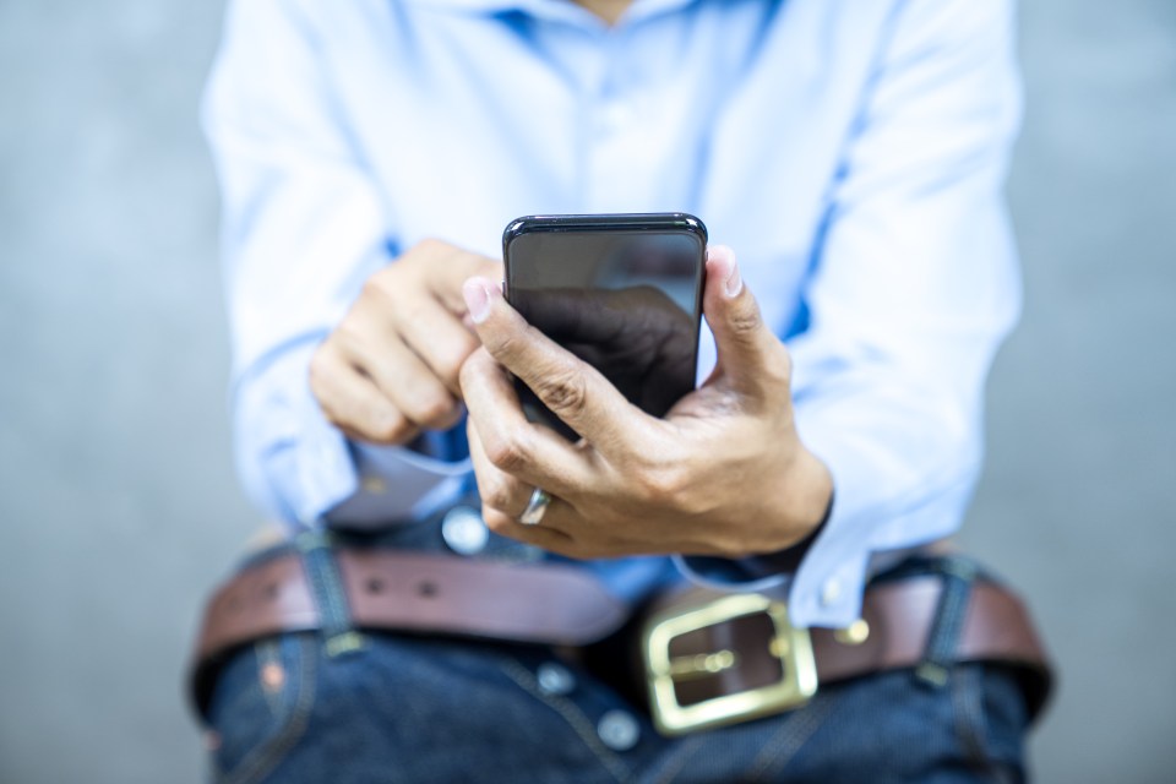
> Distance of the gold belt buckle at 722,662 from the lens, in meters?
0.709
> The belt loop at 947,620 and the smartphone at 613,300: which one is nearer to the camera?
smartphone
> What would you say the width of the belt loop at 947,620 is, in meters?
0.012
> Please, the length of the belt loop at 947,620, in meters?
0.054
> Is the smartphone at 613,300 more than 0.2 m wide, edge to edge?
Nope.
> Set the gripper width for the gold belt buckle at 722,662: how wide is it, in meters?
0.069
